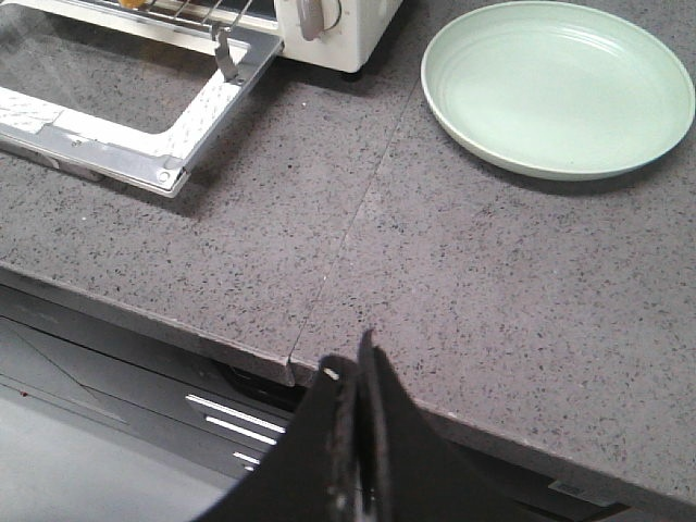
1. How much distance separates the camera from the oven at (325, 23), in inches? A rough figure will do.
It's 15 in away.
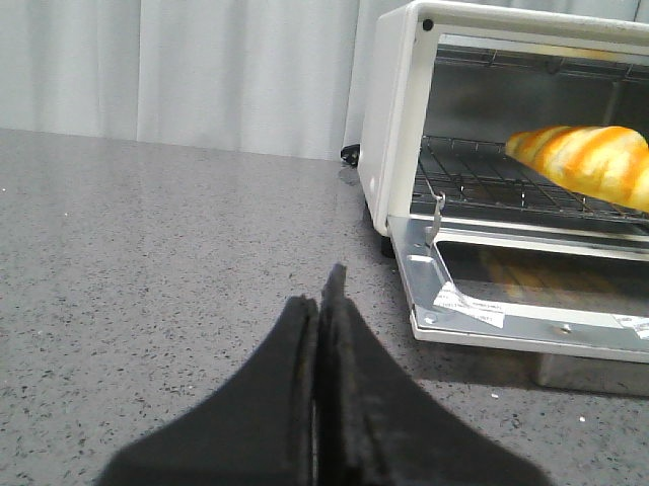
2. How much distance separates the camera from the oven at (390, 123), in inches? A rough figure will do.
It's 15 in away.
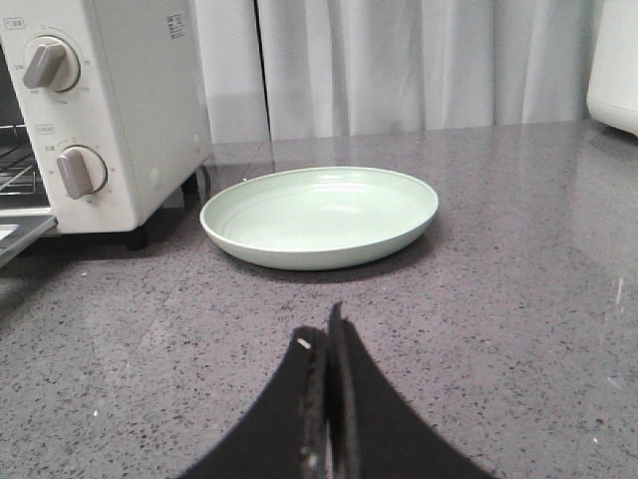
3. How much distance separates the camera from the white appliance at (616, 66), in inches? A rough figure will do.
It's 23 in away.
